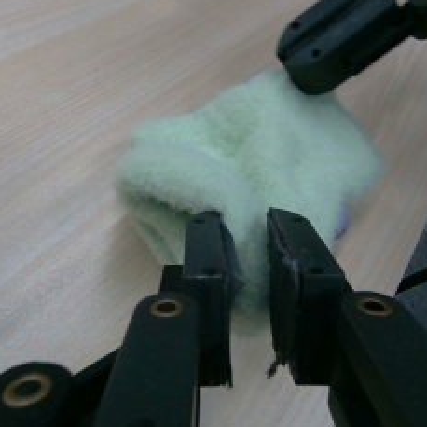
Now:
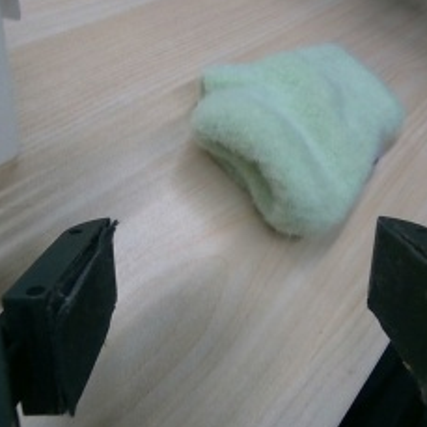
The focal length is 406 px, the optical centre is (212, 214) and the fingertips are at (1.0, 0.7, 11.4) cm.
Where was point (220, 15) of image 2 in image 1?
[126, 53]
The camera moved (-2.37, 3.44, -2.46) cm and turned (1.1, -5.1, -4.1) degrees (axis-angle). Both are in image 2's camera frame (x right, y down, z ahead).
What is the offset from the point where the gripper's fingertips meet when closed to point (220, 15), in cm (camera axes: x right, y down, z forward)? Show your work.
Match in image 1: (126, 53)
Lens distortion: small
Corrected for the turn = (126, 53) rotated by (-1.1, 5.1, 4.1) degrees = (175, 60)
Disparity in x = 175 − 220 = -45 px
Pixels from centre = 175 − 212 = -37 px
Depth = (focal length × move right − pixels from centre × move ahead) ÷ disparity = (406 × (-2.37) − (-37) × (-2.46)) ÷ (-45) = (-962.22 − 91.02) ÷ (-45) = -1053.24 ÷ (-45) = 23.4 cm
Right of the camera = (x − centre x) × depth ÷ focal length = (220 − 212) × 23.4 ÷ 406 = 0.5 cm
Down from the camera = (y − centre y) × depth ÷ focal length = (15 − 214) × 23.4 ÷ 406 = -11.5 cm
Offset = (right, down, depth) − fingertips = (0.5, -11.5, 23.4) − (1.0, 0.7, 11.4) = (-0.5, -12.2, 12.0) cm
Would closing now pinch that exact spot? no
